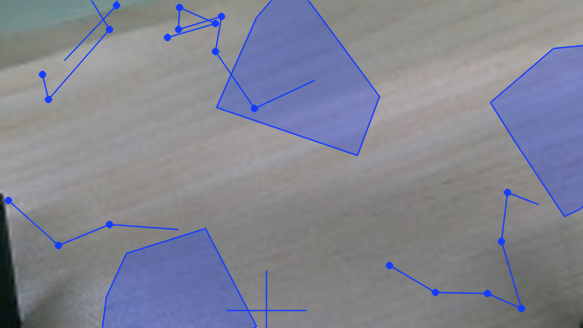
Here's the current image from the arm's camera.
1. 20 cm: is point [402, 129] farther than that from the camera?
No.
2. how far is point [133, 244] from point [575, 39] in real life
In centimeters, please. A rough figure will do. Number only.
9
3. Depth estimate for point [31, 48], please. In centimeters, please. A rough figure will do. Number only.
12
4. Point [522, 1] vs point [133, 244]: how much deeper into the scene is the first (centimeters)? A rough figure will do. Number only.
3
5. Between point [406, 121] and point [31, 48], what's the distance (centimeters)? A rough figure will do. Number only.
7
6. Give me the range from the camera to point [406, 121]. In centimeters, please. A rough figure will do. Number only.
12
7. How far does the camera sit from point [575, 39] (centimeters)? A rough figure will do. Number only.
13
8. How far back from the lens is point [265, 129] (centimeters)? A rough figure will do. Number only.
12
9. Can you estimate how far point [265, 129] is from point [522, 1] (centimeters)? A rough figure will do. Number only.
6
